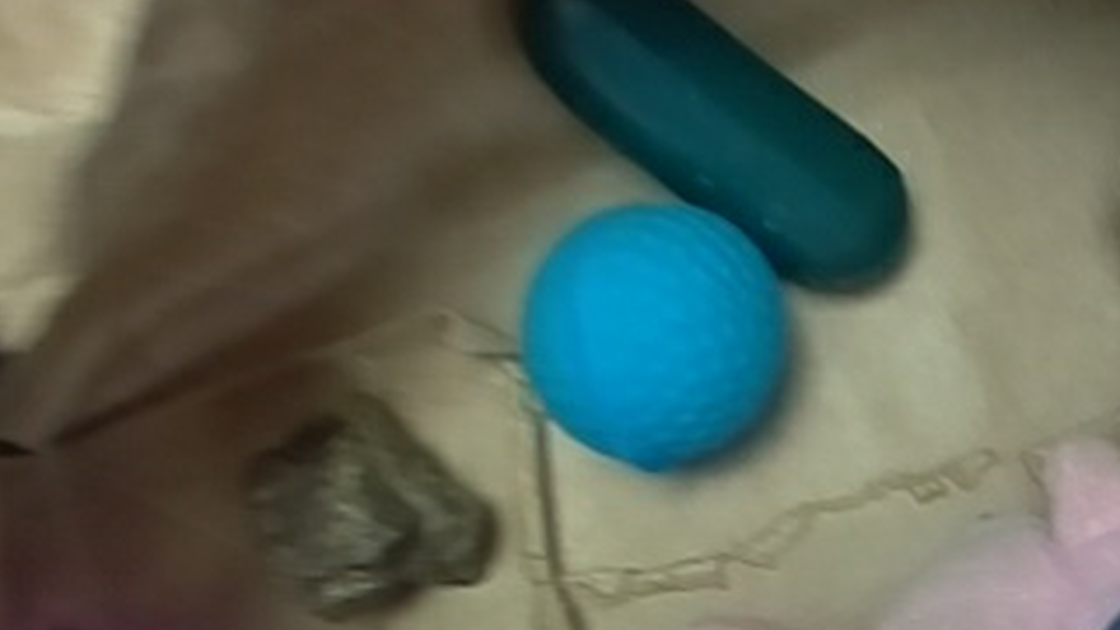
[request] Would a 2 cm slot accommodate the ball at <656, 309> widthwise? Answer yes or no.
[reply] No
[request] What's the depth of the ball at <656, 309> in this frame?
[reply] About 16.9 cm from the camera.
